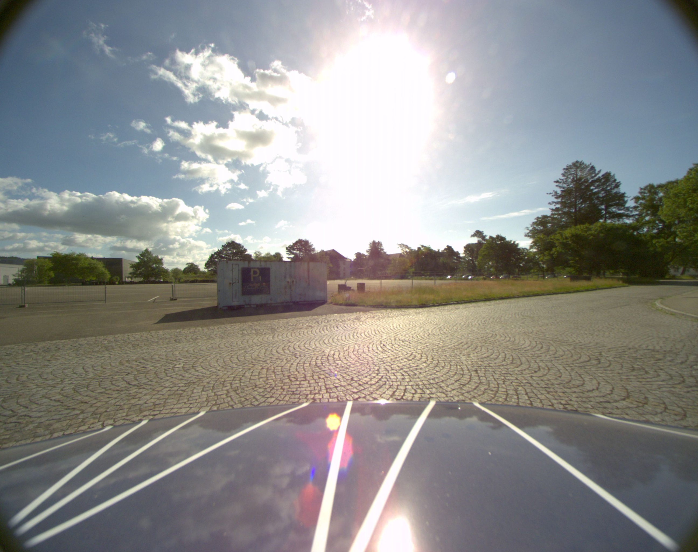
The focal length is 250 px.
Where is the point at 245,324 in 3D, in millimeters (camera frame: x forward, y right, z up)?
(9385, -4028, -1752)

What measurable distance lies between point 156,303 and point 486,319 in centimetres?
1963

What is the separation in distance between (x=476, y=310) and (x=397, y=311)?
4137 millimetres

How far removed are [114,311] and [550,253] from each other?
63.7 metres

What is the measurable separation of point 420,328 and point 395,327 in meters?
0.85

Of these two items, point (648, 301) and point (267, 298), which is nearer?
point (267, 298)

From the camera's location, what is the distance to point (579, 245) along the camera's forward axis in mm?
46991

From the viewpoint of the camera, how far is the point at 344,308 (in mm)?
13780

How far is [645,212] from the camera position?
213 feet

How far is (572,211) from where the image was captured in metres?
60.4

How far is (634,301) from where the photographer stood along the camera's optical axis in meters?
15.8

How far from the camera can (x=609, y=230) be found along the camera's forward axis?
43.0m

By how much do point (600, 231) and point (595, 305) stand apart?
4382 cm

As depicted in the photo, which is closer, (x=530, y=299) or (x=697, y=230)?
(x=530, y=299)

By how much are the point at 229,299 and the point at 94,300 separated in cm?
1498

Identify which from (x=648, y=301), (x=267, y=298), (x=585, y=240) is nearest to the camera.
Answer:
(x=267, y=298)

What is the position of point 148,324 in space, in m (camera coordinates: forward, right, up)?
(9.60, -7.90, -1.78)

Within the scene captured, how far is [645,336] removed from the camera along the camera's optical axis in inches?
275

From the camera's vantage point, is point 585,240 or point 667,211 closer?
point 667,211

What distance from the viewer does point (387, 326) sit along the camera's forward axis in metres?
8.71

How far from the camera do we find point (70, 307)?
1479 centimetres

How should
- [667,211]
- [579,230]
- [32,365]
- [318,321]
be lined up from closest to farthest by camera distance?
[32,365] < [318,321] < [667,211] < [579,230]

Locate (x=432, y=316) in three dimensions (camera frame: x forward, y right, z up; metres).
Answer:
(11.13, 3.75, -1.70)
